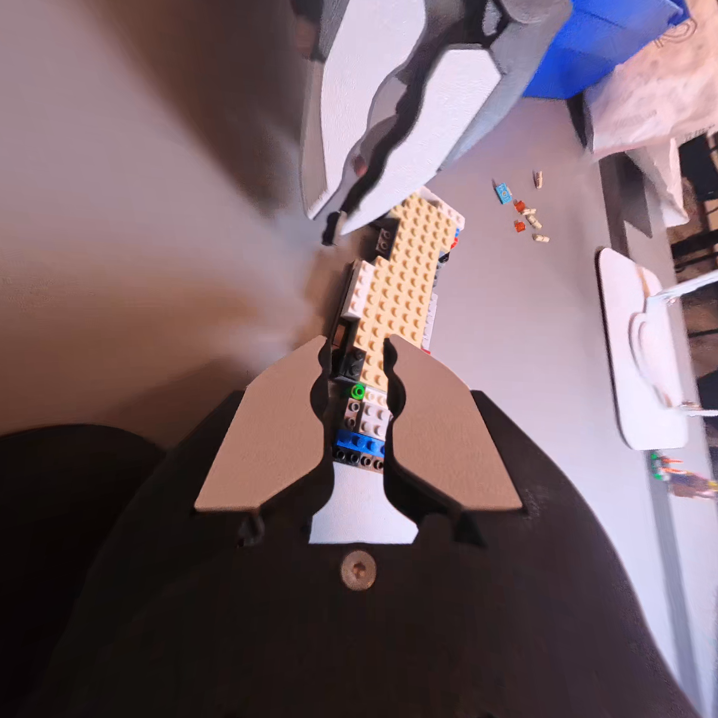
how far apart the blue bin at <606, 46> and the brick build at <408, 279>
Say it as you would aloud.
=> Thirteen inches
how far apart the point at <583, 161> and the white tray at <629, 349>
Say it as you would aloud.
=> Nine inches
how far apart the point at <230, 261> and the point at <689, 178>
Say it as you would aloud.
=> One hundred twelve inches
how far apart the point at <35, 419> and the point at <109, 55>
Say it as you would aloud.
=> Six inches
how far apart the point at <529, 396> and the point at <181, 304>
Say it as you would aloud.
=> Ten inches
